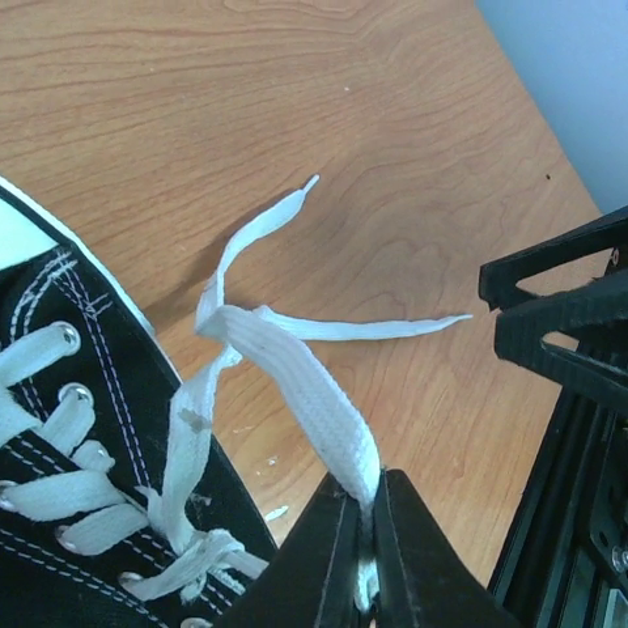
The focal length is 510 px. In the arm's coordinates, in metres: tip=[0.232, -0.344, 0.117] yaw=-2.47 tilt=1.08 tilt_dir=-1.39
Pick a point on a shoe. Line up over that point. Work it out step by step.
Shoe: pixel (85, 448)
Going straight down, the gripper lands at: (203, 522)
Gap right in the picture ~ -0.037 m
Gap up in the picture ~ 0.015 m
Picture right, in the arm's axes = (cos(yaw), sin(yaw)) = (cos(-2.47), sin(-2.47)) = (-0.783, -0.622)
Picture up, in the arm's axes = (-sin(yaw), cos(yaw)) = (0.622, -0.783)
Move = gap right * picture right + gap up * picture up = -0.037 * (-0.783, -0.622) + 0.015 * (0.622, -0.783) = (0.038, 0.011) m
Target = tip + move = (0.232, -0.344) + (0.038, 0.011) = (0.270, -0.333) m
Length of the move = sqrt(0.038**2 + 0.011**2) = 0.040 m
Lined up to begin with (within 0.02 m)? 0.040 >= 0.02, so no
